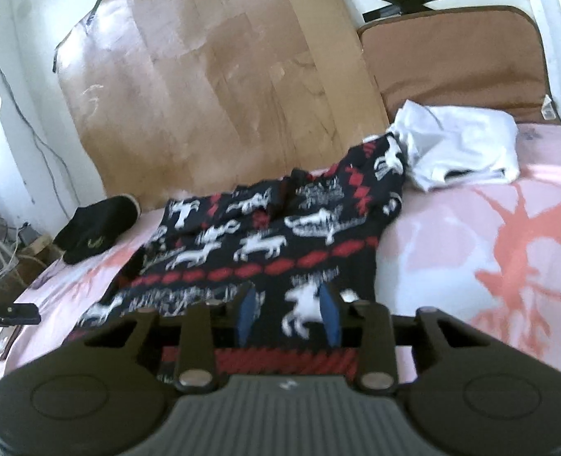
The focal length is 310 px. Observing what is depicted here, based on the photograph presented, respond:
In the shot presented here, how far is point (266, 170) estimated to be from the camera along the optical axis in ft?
1.877

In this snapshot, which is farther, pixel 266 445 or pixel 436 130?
pixel 436 130

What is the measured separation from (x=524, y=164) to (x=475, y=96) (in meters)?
0.177

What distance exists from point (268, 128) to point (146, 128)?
0.990 feet

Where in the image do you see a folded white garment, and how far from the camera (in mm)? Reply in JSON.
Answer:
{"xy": [458, 146], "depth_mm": 312}

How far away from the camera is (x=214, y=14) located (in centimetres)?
46.0

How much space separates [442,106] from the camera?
0.390 meters

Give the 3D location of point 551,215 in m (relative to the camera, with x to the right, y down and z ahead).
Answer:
(0.239, -0.014, 0.192)

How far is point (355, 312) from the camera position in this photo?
9.4cm

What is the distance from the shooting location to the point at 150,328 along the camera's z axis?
8.0cm

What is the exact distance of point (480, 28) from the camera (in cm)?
32.0

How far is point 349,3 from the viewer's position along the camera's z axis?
1.275 ft

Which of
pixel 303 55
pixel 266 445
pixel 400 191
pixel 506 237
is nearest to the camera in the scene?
pixel 266 445

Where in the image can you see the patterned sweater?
[277,249]

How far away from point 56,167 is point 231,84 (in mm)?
752

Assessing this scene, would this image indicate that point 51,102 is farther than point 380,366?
Yes

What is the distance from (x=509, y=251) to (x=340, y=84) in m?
0.367

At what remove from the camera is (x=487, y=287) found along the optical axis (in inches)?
6.98

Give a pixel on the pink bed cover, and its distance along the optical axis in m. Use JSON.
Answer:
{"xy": [479, 249], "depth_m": 0.211}

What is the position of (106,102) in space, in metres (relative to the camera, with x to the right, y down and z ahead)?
(-0.435, -0.313, 0.630)
